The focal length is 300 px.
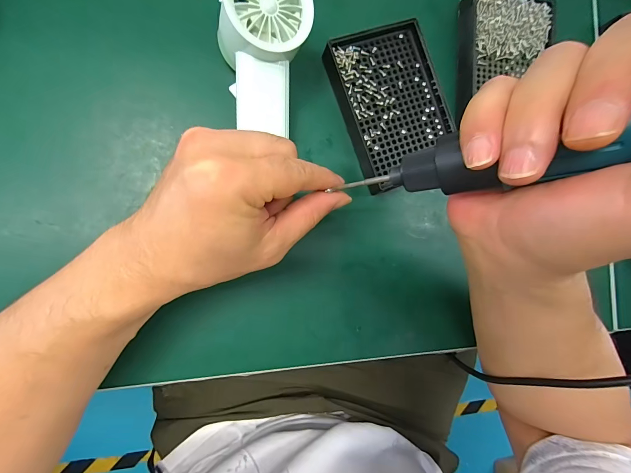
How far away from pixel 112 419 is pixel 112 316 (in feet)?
3.664

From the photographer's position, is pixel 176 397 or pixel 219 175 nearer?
pixel 219 175

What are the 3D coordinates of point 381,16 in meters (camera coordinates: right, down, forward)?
(0.062, -0.210, 0.288)

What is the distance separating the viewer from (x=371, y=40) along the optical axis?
10.75 inches

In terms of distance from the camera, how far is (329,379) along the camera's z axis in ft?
1.380

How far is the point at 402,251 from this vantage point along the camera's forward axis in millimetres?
287

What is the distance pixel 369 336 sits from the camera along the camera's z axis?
0.280 metres

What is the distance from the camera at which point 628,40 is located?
0.100 metres

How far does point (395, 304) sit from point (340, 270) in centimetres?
6.3

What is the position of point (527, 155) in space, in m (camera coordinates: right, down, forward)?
(0.078, -0.030, 0.111)

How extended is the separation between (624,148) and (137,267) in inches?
8.46

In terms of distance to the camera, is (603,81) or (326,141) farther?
(326,141)

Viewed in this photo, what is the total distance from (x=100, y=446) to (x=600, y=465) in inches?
48.82

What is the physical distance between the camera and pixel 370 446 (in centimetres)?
35.2

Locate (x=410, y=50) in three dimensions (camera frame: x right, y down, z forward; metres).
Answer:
(0.088, -0.172, 0.280)

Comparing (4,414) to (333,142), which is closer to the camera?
(4,414)

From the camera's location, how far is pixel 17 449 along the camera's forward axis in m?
0.176

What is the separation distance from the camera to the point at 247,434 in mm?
382

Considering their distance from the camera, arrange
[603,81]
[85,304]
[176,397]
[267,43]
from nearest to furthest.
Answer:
[603,81], [85,304], [267,43], [176,397]

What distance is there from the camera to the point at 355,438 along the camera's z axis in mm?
347

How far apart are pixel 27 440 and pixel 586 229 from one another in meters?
0.304

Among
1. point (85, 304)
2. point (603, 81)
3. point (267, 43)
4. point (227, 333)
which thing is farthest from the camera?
point (227, 333)

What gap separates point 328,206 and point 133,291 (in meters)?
0.123
